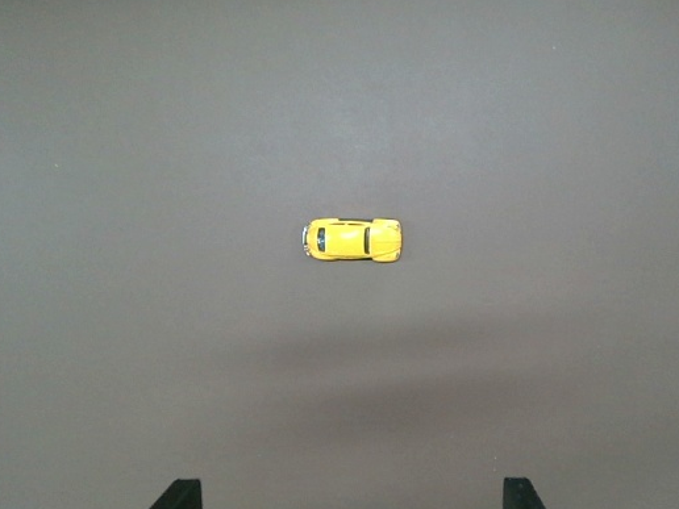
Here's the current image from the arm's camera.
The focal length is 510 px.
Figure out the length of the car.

11.0 cm.

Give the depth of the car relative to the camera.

55.6 cm.

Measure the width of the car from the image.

4.3 cm.

